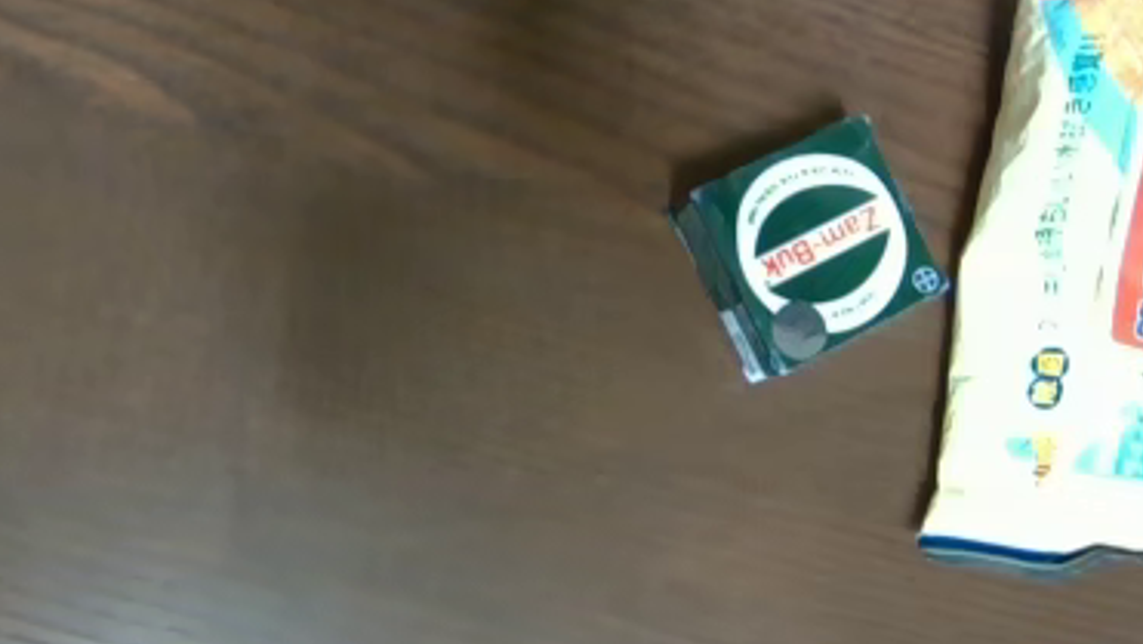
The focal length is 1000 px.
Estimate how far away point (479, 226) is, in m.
0.317
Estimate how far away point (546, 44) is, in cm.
32.4
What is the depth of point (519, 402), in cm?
31.6
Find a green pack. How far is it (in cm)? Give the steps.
Pixel: (802, 235)
Edge pixels: (713, 295), (904, 201)
Size in the image = √((904 - 713)² + (295 - 201)²) = 213 px
Actual size ≈ 6.6 cm
Depth = focal length · actual size / size in the image = 1000 · 6.6 / 213 = 31.0 cm
